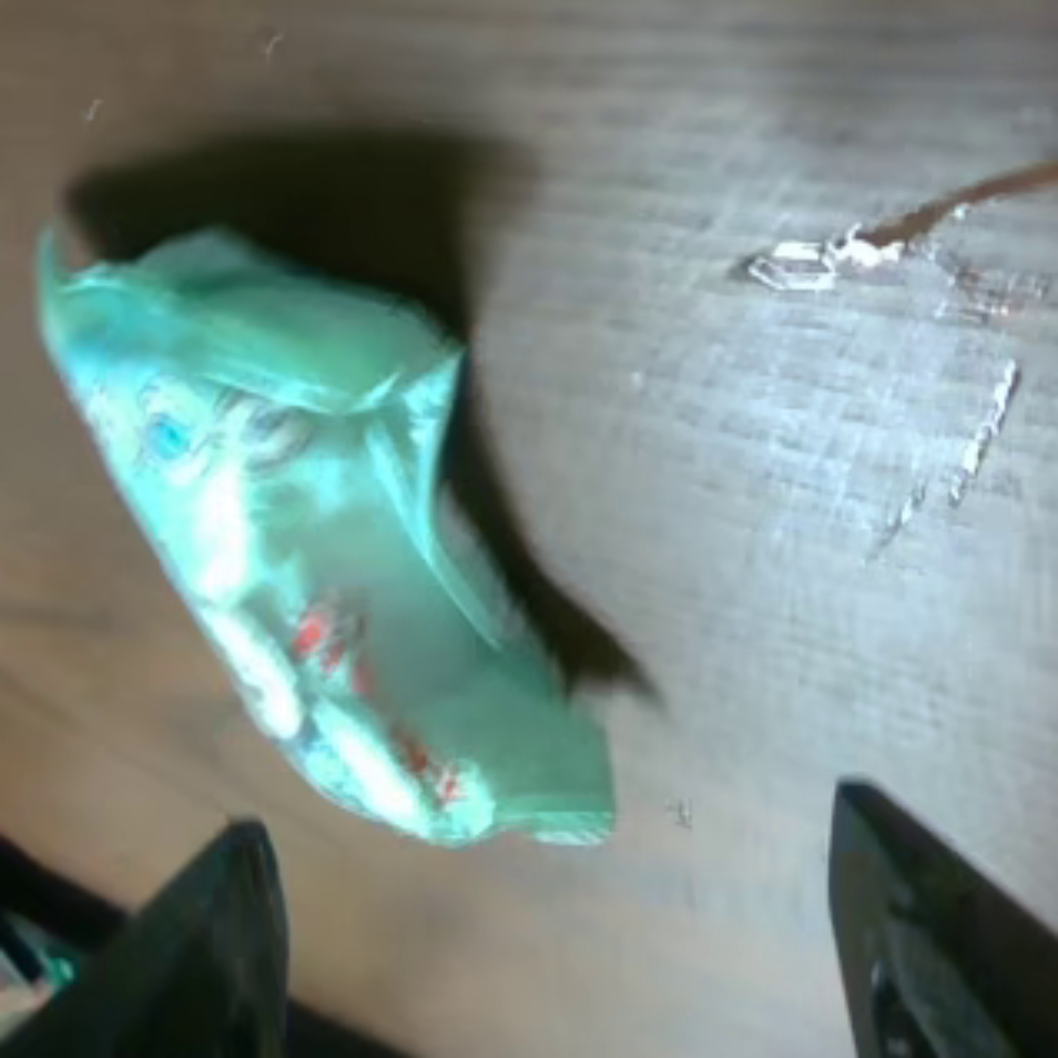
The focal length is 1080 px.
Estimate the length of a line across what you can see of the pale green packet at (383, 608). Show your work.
Actual size ≈ 10.0 cm
Opposite edges: (197, 234), (494, 829)
Size in the image = √((494 - 197)² + (829 - 234)²) = 665 px
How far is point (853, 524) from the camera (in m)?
0.14
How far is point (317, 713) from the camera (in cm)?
16.1
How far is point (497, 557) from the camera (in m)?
0.18
